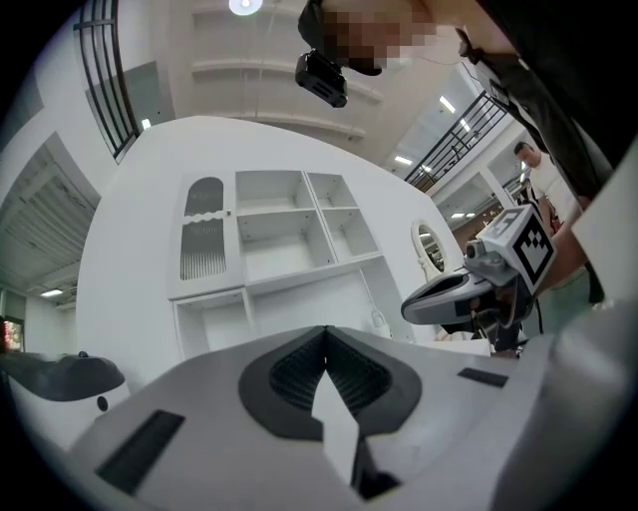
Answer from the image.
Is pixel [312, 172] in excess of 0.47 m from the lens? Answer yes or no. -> Yes.
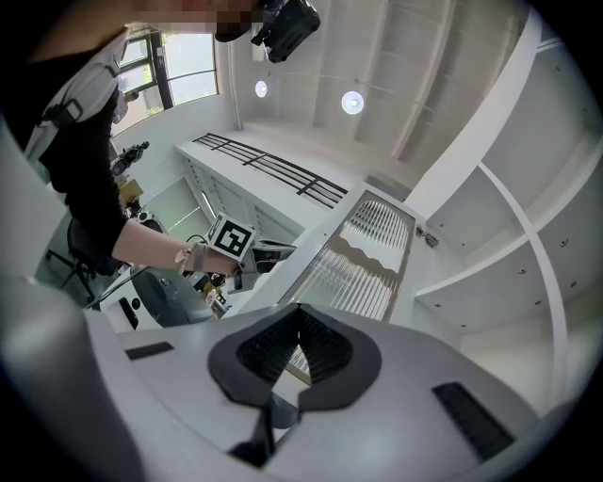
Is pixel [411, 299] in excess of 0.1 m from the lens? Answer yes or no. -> Yes.
